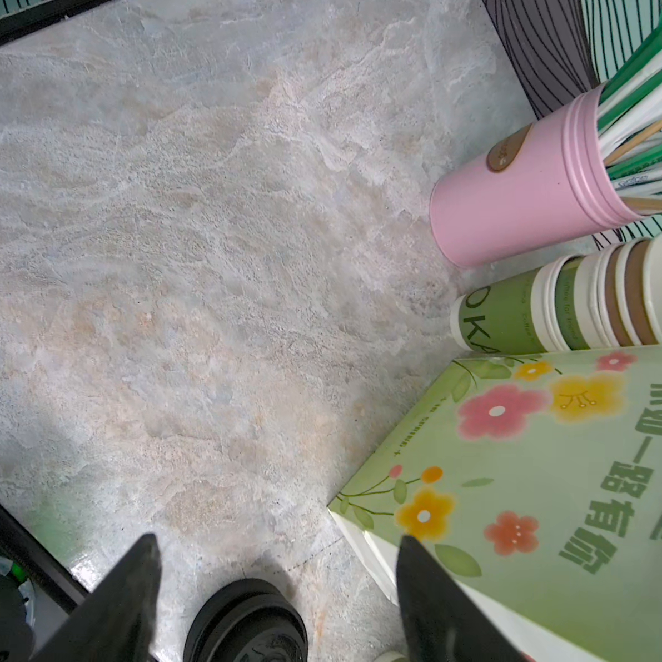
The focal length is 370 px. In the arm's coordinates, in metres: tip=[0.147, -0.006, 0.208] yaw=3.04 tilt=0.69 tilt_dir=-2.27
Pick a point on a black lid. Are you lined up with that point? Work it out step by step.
Black lid: at (245, 623)
Where the gripper would land if it went straight down: (163, 430)
Gap right in the picture ≈ 0.054 m
Gap up in the picture ≈ -0.127 m
Picture right, in the arm's axes = (cos(yaw), sin(yaw)) = (cos(3.04), sin(3.04)) = (-0.995, 0.101)
Picture up, in the arm's axes = (-sin(yaw), cos(yaw)) = (-0.101, -0.995)
Move = gap right × picture right + gap up × picture up = 0.054 × (-0.995, 0.101) + (-0.127) × (-0.101, -0.995) = (-0.041, 0.132) m
New position = tip + move = (0.147, -0.006) + (-0.041, 0.132) = (0.106, 0.126) m
Length of the move = √((-0.041)² + 0.132²) = 0.138 m
Lined up (within 0.02 m)? 0.138 ≥ 0.02, so no
